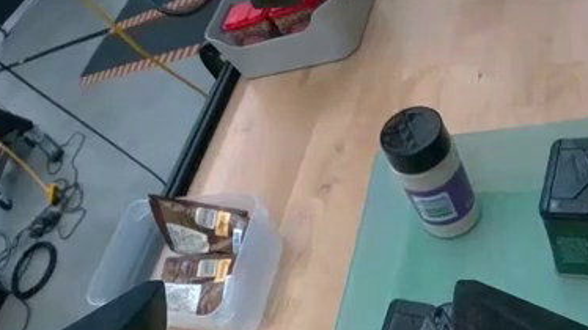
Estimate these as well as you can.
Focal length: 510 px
Would you say the dark lid located at (x=414, y=134) is wider than 0.021 m?
A: No
B: Yes
Answer:
B: Yes
Guess how far the dark lid located at (x=414, y=134) is from the lens.
A: 0.225 m
B: 0.346 m
Answer:
B: 0.346 m
